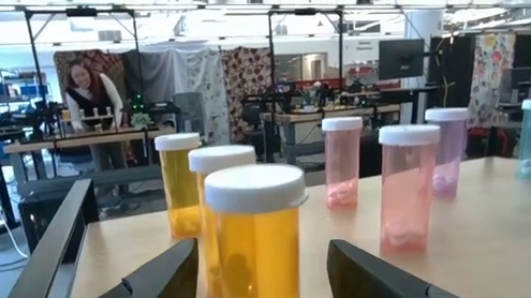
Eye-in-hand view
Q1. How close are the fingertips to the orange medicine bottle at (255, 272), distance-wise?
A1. Approximately 0.015 meters.

